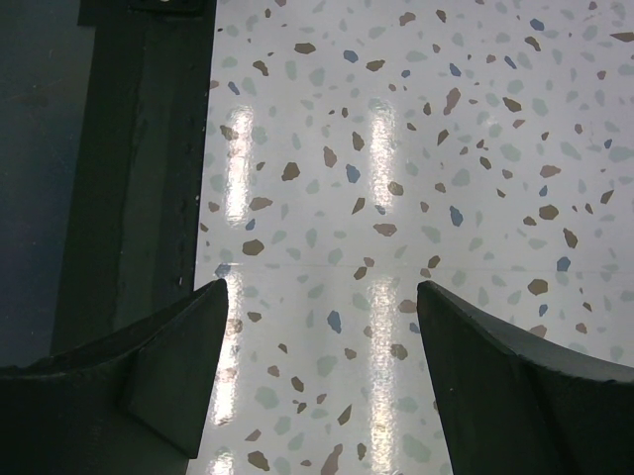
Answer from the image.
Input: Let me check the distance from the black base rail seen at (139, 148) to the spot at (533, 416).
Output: ~36.9 cm
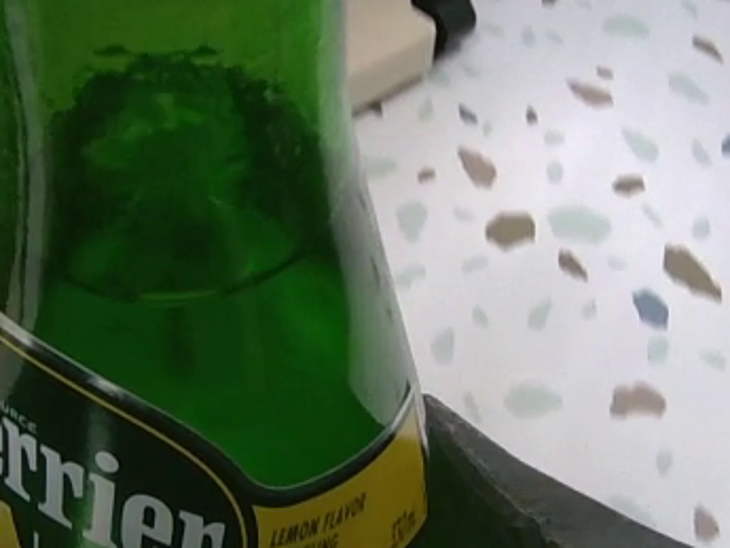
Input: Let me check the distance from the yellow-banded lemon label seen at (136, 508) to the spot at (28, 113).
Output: ~4.2 cm
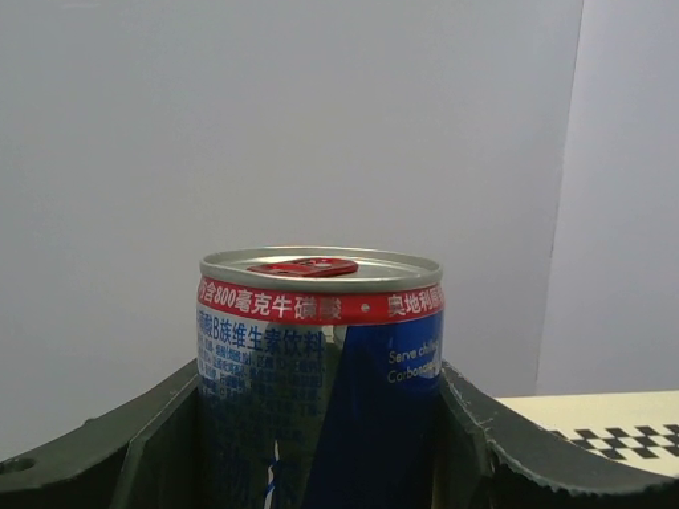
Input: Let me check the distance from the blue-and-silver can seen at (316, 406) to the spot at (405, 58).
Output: ~52.2 cm
